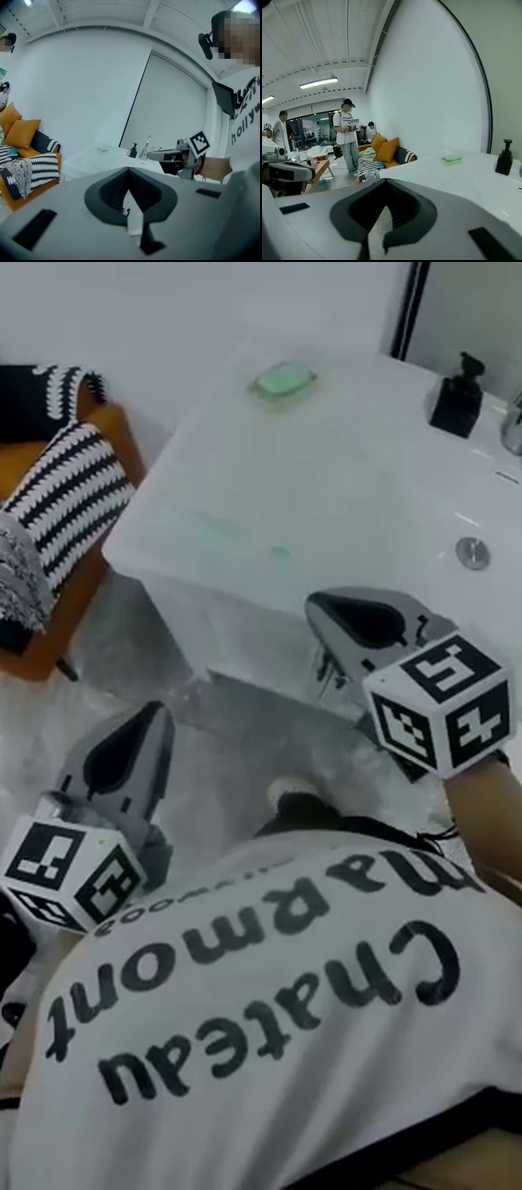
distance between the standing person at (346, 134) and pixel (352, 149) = 0.4 m
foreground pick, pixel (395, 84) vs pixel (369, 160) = pixel (395, 84)
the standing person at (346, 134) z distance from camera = 1.6 m
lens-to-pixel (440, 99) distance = 0.6 m
